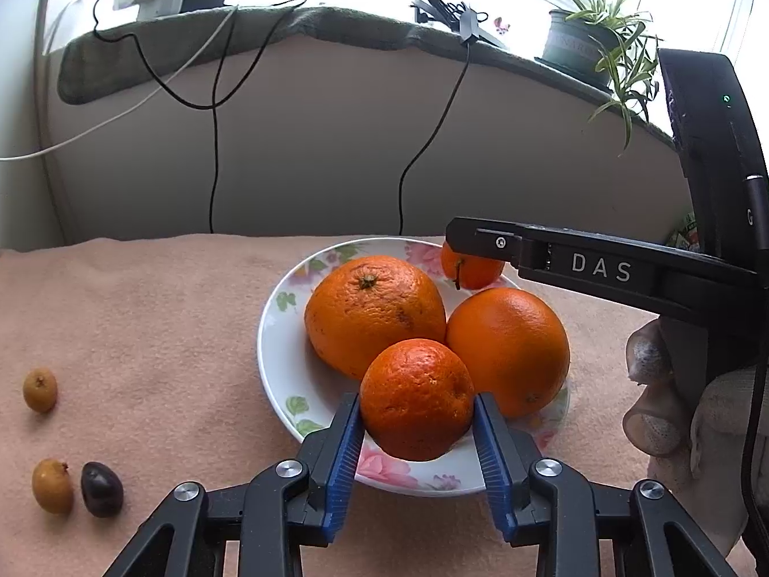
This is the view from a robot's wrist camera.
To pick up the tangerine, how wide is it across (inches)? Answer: 1.5
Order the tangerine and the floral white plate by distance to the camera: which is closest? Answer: tangerine
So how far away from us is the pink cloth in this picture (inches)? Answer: 6.8
